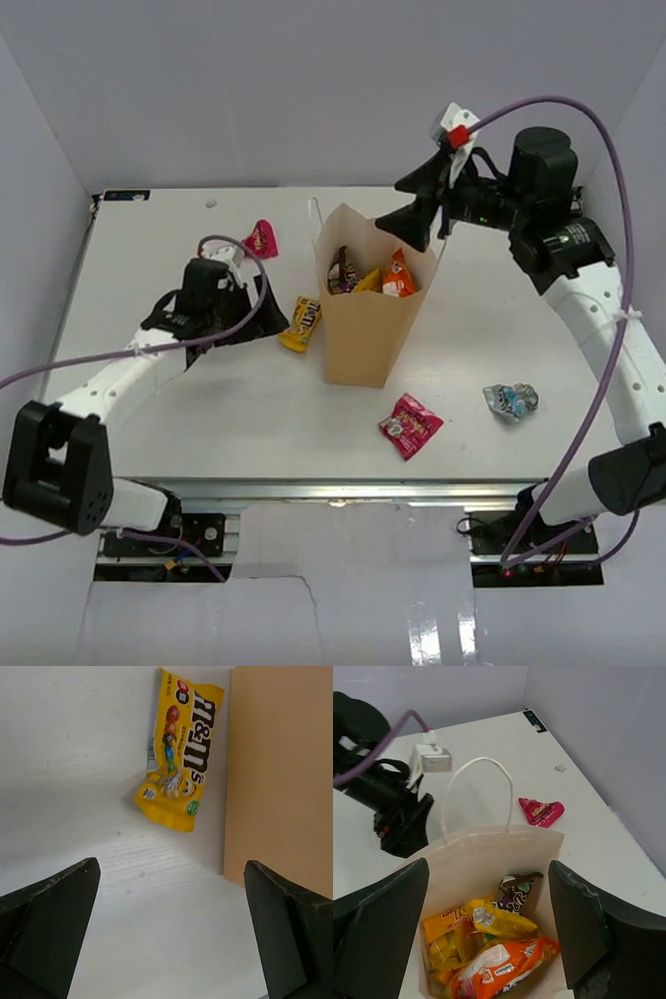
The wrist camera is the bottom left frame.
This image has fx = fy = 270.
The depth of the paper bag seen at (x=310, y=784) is 0.181 meters.
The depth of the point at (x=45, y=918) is 0.096 meters.
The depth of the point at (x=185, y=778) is 0.224 meters.
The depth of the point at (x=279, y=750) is 0.205 meters.
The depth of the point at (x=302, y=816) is 0.188 meters.
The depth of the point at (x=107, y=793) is 0.231 meters.
